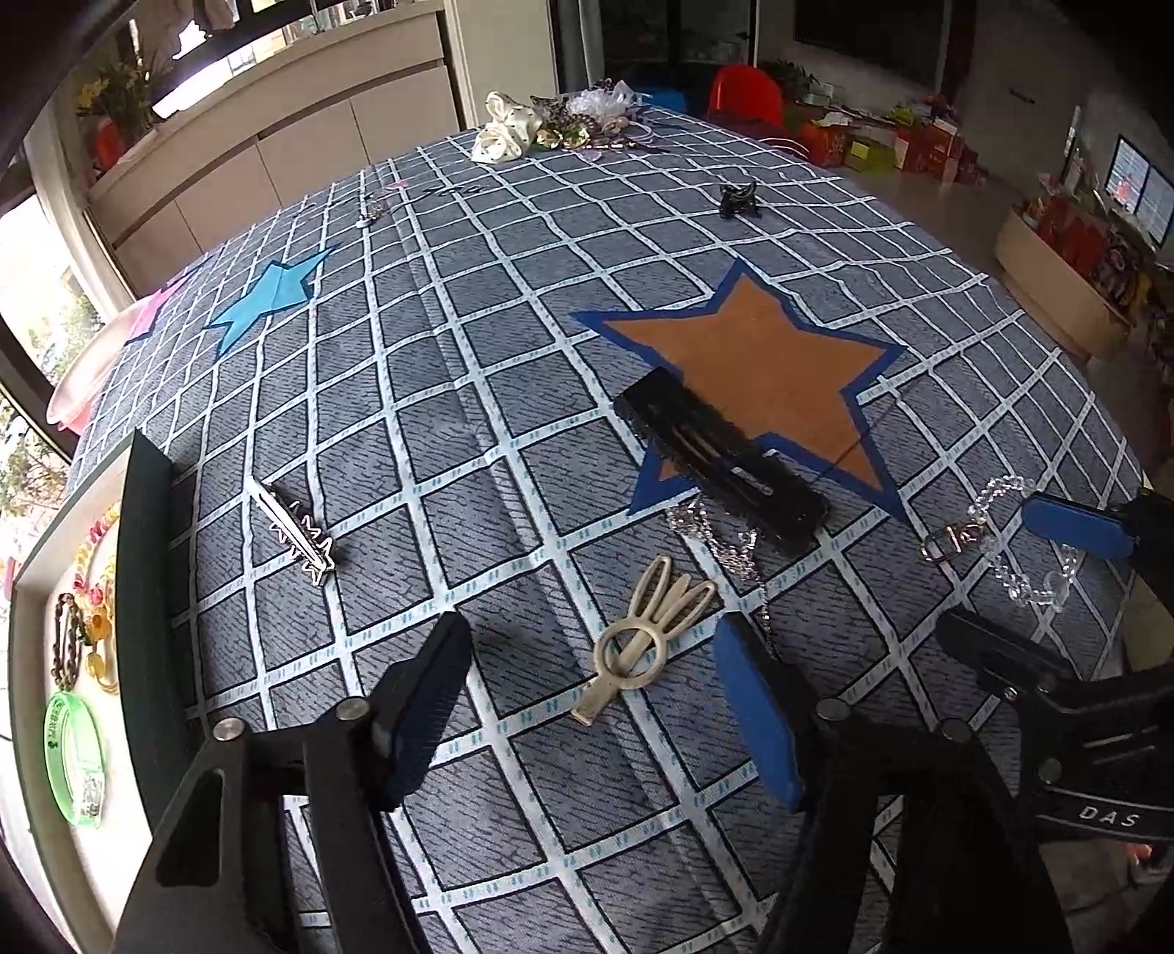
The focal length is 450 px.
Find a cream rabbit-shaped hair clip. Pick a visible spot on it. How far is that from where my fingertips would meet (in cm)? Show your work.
Where the fingertips would meet: at (591, 620), depth ≈ 13.1 cm
Cream rabbit-shaped hair clip: at (666, 604), depth ≈ 12.7 cm
Ahead = object depth - fingertip depth = 12.7 - 13.1 = -0.4 cm
Right of the fingertips ≈ 2.2 cm
Down from the fingertips ≈ -0.5 cm
Total distance = √(ahead² + right² + down²) = √((-0.4)² + 2.2² + (-0.5)²) = 2.3 cm
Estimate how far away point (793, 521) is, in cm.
13.3
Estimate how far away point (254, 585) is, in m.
0.137
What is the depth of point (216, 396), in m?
0.196
